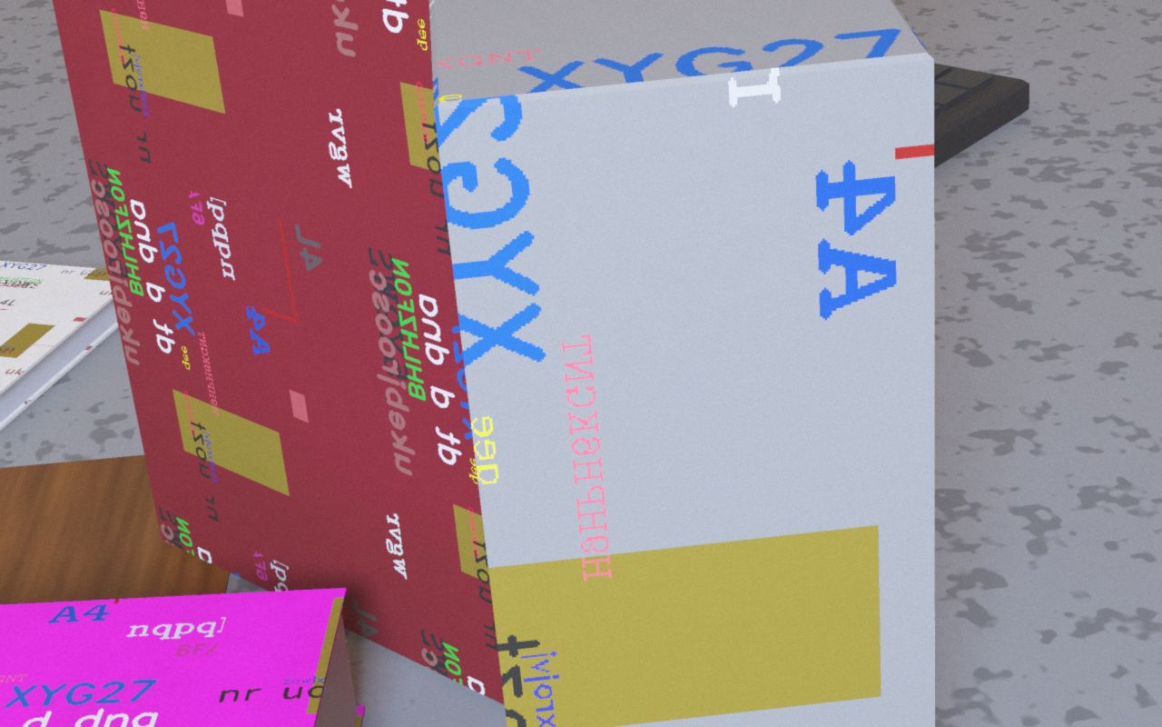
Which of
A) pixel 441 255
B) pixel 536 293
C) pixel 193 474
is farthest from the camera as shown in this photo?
pixel 193 474

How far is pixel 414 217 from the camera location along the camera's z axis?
1.422 ft

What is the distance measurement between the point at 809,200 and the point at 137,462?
13.96 inches

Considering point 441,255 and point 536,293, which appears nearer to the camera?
point 536,293

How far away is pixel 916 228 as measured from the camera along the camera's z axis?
0.962ft

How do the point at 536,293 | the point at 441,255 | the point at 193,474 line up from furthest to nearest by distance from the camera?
the point at 193,474 > the point at 441,255 > the point at 536,293

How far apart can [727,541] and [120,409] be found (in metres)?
0.359

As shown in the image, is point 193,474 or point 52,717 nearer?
point 52,717

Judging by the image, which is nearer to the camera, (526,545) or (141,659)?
(526,545)

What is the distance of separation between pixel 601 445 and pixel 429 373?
0.151m

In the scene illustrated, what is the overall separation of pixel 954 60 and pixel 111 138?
0.444 meters

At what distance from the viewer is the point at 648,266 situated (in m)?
0.293

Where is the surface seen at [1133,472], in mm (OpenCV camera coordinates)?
(148, 29, 555)

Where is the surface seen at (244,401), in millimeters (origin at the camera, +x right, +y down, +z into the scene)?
(-82, 9, 506)

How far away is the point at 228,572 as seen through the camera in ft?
1.788

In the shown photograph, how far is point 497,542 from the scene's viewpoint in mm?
311

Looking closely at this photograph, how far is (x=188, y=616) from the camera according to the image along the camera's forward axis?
467 mm

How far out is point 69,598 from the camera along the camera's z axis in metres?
0.540

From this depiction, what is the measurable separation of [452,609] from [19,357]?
0.225 m

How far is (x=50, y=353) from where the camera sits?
0.650 metres

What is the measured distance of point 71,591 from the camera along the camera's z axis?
54.3cm

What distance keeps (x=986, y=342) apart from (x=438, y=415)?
0.760ft

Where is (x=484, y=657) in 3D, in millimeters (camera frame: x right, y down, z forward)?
(-22, 68, 481)
